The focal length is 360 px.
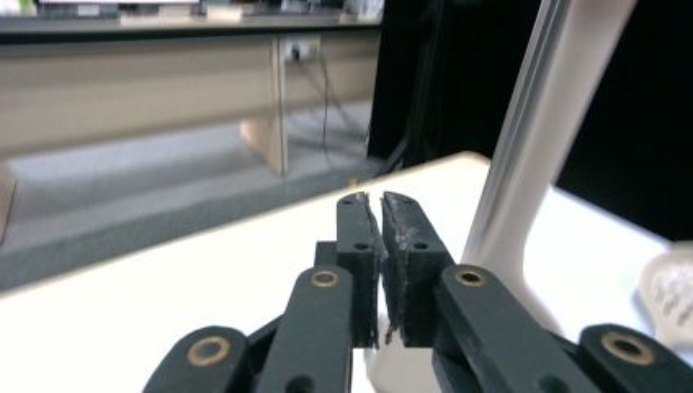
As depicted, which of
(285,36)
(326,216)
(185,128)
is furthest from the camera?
(185,128)

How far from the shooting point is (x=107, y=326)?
12.38 inches

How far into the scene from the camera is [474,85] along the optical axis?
139.3 centimetres

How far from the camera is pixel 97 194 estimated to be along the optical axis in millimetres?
1729

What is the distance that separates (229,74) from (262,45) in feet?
0.641

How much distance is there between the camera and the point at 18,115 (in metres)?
1.227

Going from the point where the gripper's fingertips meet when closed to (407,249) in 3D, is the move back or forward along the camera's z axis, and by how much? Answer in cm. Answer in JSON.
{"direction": "back", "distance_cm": 3.5}

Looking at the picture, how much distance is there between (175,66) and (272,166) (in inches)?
29.84

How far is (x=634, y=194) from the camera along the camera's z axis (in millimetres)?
1035

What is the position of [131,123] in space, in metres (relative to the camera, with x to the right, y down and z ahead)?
(-0.882, -0.301, 1.449)

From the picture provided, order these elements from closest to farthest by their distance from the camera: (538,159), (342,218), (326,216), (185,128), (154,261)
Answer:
(342,218), (538,159), (154,261), (326,216), (185,128)

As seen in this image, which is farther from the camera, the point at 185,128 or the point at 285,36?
the point at 185,128

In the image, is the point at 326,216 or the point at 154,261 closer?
the point at 154,261

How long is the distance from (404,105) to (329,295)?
1.621 metres

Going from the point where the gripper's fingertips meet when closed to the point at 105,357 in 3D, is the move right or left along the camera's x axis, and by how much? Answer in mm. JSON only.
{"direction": "left", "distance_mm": 208}

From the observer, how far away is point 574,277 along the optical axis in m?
0.408

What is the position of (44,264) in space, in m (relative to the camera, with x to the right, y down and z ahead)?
(-1.112, 0.249, 1.299)

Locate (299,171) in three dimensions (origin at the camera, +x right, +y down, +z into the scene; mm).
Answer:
(-263, -148, 2035)

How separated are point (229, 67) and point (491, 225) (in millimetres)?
1579

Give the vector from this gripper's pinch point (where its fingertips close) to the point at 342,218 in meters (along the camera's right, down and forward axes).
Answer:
(-0.011, -0.002, -0.018)

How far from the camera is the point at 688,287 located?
35.8 centimetres

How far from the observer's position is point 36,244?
138.6 cm

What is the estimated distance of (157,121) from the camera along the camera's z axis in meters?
1.502

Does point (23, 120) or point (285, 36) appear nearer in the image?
point (285, 36)

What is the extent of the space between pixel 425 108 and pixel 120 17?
129.4 cm

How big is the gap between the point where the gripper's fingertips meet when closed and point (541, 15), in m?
0.123

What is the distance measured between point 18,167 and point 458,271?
2.486m
